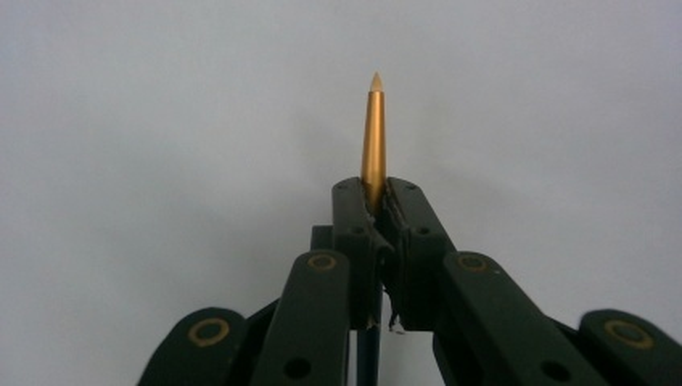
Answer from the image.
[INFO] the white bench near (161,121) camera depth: 0.143 metres
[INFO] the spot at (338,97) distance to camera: 0.141 metres
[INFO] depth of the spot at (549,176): 0.135 metres
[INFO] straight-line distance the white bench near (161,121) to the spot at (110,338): 0.088 metres
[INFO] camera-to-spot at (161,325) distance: 0.136 metres
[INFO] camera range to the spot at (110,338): 0.136 metres
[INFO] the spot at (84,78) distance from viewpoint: 0.146 metres
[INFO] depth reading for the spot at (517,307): 0.059 metres
